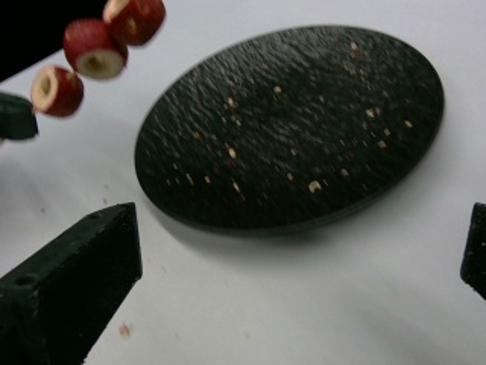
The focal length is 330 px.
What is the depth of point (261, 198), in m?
0.191
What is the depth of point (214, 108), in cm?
26.1
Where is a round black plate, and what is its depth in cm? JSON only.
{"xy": [290, 126], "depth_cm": 22.9}
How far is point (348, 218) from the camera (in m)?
0.185
